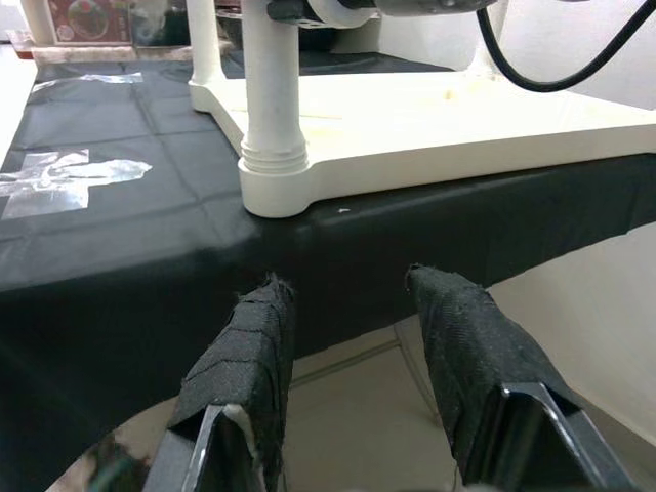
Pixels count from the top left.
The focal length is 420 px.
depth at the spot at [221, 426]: 6.1 centimeters
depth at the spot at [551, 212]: 41.2 centimeters
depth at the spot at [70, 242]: 28.1 centimeters
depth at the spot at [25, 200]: 33.0 centimeters
